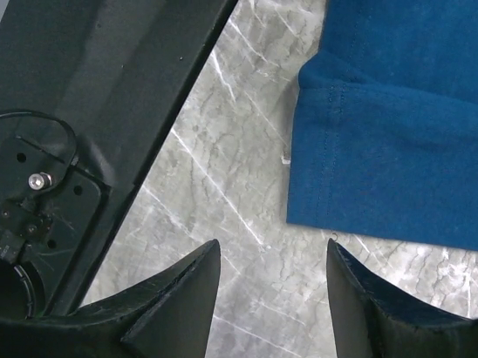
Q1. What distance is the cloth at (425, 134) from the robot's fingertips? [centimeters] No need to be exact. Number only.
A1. 13

